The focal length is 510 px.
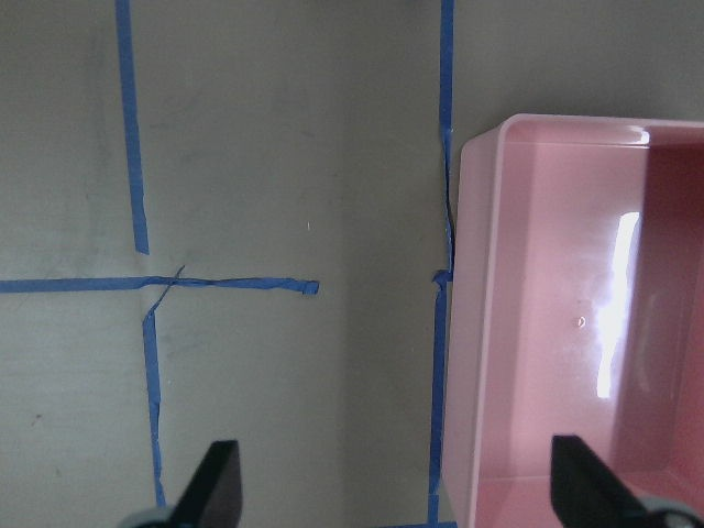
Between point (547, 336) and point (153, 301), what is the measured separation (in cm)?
32.9

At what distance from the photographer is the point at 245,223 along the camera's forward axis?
398mm

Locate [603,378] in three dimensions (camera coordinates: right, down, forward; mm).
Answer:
(222, 101, 454)

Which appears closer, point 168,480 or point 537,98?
point 537,98

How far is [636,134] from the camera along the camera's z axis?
0.396 metres

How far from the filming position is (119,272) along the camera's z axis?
395 millimetres

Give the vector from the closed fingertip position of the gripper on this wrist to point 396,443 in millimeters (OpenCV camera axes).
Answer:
(26, 98, 286)

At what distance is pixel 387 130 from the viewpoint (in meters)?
0.396

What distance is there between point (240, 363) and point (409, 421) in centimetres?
15.4

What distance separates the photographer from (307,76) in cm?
38.2

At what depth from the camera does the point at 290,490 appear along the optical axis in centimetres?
44.5

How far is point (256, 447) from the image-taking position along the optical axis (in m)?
0.434

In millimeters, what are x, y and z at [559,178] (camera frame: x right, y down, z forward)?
(168, -71, 416)

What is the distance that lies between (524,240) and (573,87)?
0.414 ft

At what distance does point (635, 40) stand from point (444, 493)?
1.356 ft

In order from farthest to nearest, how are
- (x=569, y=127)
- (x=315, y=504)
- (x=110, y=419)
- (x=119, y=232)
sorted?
1. (x=315, y=504)
2. (x=110, y=419)
3. (x=119, y=232)
4. (x=569, y=127)

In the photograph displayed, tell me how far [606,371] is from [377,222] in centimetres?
24.6

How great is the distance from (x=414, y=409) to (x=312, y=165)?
22.4 cm

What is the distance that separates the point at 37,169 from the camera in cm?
37.6

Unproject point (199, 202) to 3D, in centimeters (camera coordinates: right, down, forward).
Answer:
(-11.8, -4.8, 39.2)

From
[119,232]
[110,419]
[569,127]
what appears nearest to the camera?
[569,127]

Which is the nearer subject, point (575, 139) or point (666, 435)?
point (575, 139)

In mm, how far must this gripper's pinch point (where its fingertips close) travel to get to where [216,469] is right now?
57

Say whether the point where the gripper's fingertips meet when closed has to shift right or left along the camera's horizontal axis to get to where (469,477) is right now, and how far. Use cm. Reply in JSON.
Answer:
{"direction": "right", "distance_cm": 6.9}

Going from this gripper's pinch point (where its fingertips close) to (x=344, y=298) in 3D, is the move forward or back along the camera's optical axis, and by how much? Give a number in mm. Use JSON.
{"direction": "forward", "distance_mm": 257}

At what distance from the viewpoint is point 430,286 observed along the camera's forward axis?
42.3cm

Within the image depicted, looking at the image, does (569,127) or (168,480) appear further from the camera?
(168,480)
